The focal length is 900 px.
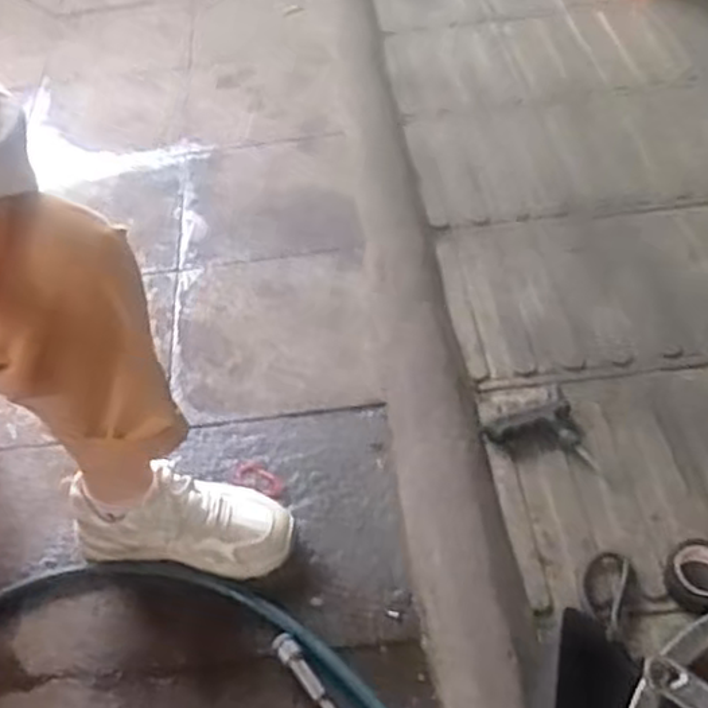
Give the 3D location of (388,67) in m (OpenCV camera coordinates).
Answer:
(0.059, -0.498, 1.549)

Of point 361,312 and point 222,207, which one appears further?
point 222,207

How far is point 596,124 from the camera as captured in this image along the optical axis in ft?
4.484

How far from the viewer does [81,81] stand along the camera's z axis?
1.578 meters

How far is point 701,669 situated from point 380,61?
3.702 ft

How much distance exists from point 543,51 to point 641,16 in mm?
210

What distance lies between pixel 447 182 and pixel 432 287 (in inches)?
9.08

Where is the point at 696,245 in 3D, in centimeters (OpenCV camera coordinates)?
(44.8, -14.3, 119.3)

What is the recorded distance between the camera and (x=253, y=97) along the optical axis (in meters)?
1.522

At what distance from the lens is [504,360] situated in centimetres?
110.2

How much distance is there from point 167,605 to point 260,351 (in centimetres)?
34.8

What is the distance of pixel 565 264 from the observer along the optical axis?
119.3cm

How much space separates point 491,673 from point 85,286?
499 millimetres

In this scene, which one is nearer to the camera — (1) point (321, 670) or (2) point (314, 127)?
(1) point (321, 670)

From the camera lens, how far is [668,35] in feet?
4.945

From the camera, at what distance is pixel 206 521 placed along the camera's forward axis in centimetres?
89.5

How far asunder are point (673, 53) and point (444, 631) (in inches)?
41.63

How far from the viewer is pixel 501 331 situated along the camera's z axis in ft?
3.720

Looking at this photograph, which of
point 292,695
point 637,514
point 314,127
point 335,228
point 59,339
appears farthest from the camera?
point 314,127

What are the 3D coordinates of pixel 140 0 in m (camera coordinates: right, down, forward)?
(-0.433, -0.717, 1.781)

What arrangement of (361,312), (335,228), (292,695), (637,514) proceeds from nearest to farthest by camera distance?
(292,695), (637,514), (361,312), (335,228)

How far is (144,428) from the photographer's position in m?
0.747

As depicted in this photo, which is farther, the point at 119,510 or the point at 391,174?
the point at 391,174
